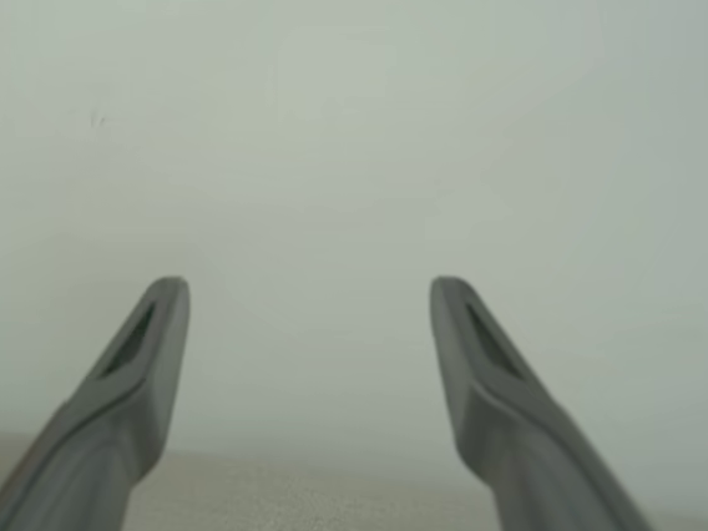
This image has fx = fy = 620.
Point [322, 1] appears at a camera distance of 533 mm.
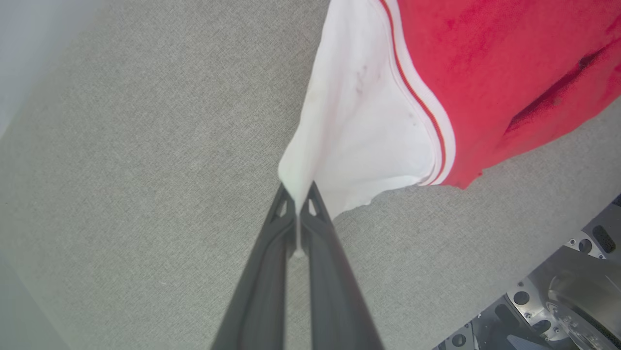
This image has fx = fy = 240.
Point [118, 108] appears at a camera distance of 235 mm.
